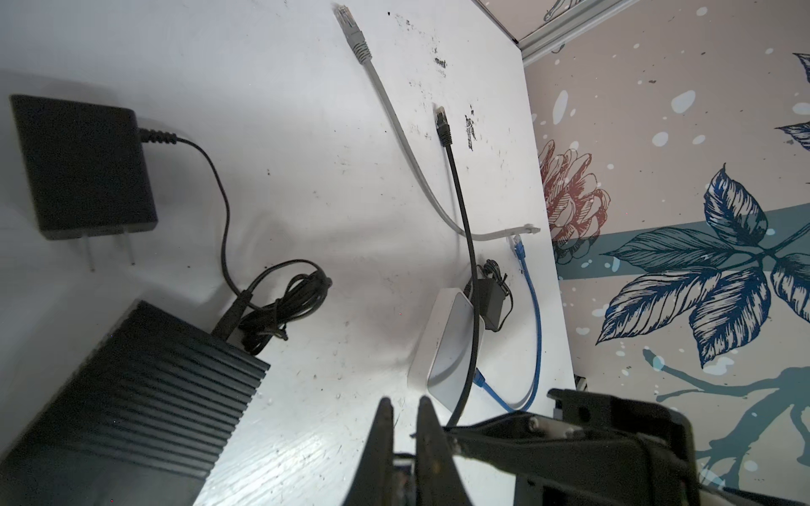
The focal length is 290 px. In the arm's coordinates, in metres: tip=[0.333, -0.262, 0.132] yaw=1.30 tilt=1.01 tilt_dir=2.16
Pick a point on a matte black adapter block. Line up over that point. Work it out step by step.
Matte black adapter block: at (80, 141)
Spot straight below the gripper: (260, 369)
Error right in the image: about -0.089 m
Error up in the image: about 0.094 m
Image right, in the arm's axes = (cos(yaw), sin(yaw)) = (cos(1.30), sin(1.30)) = (0.267, 0.964)
Image up, in the arm's axes = (-sin(yaw), cos(yaw)) = (-0.964, 0.267)
Move = error right * image right + error up * image up = -0.089 * (0.267, 0.964) + 0.094 * (-0.964, 0.267) = (-0.114, -0.061) m
New position = tip + move = (0.333, -0.262) + (-0.114, -0.061) = (0.219, -0.323) m
Distance to move = sqrt((-0.114)^2 + (-0.061)^2) = 0.129 m
Already lined up (within 0.02 m)? 0.129 >= 0.02, so no
